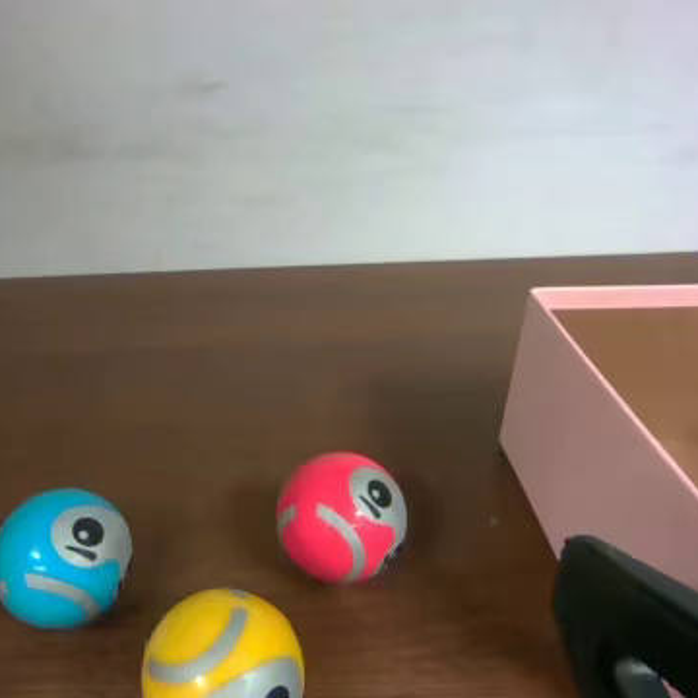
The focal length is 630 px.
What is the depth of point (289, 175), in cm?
58.0
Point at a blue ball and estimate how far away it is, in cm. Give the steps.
Pixel: (63, 536)
Edge pixels: (61, 489), (61, 627)
Apparent size = 627 - 489 = 138 px
Physical size: about 5.5 cm
Distance from the camera = focal length * physical size / apparent size = 630 * 5.5 / 138 = 25.1 cm
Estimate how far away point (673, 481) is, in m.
0.21
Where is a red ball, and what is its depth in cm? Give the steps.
Pixel: (344, 503)
Edge pixels: (278, 518), (406, 518)
Apparent size = 406 - 278 = 128 px
Physical size: about 5.6 cm
Distance from the camera = focal length * physical size / apparent size = 630 * 5.6 / 128 = 27.6 cm
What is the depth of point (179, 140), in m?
0.56
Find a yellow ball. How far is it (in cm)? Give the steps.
Pixel: (223, 652)
Edge pixels: (148, 643), (297, 643)
Apparent size = 297 - 148 = 149 px
Physical size: about 5.3 cm
Distance from the camera = focal length * physical size / apparent size = 630 * 5.3 / 149 = 22.4 cm
